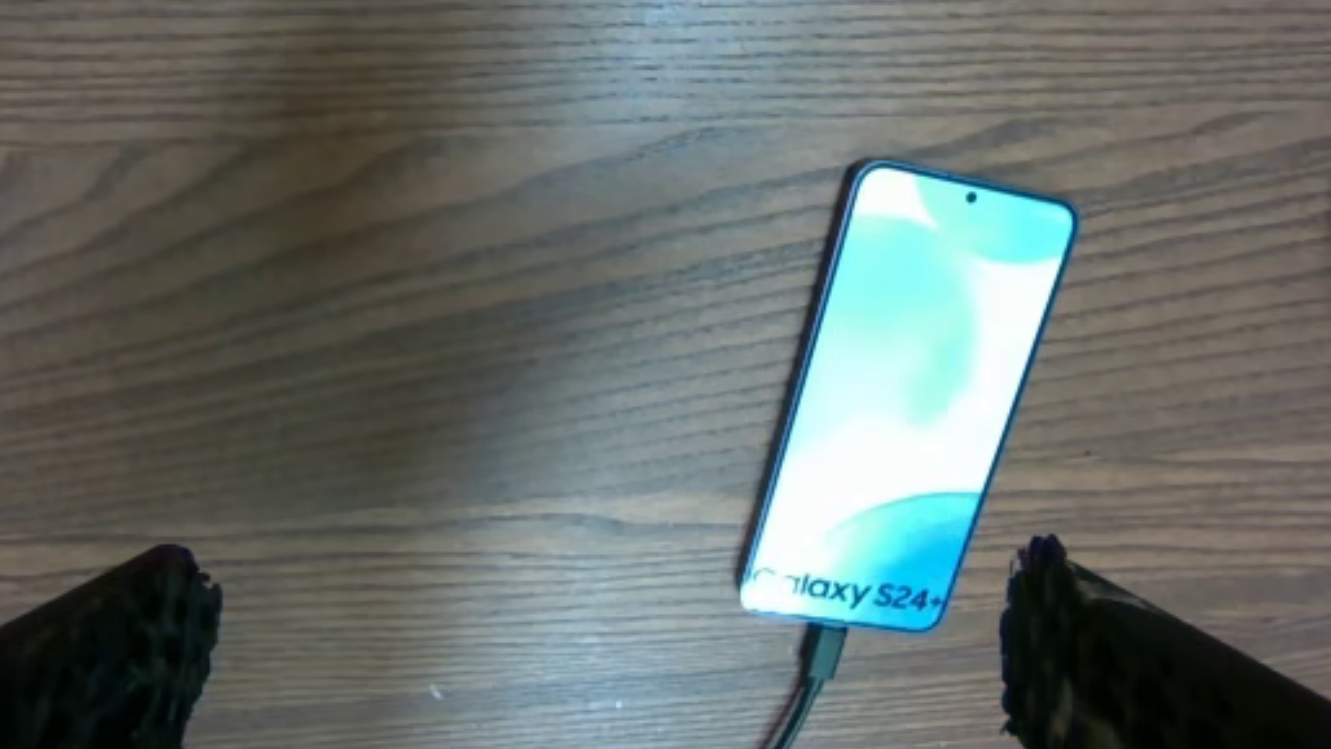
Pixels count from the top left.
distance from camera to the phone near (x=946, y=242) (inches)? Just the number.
10.3
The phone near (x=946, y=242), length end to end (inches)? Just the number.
6.2
